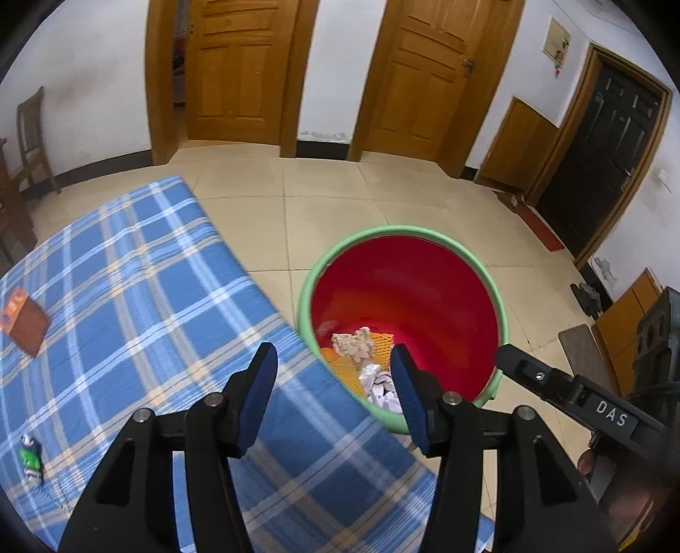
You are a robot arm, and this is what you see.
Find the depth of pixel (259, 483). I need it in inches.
Close to 4.7 in.
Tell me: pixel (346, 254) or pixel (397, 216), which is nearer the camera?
Pixel (346, 254) is the nearer one.
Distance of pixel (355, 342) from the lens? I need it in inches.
17.7 in or so.
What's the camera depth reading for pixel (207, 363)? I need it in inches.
Estimated at 6.5 in.
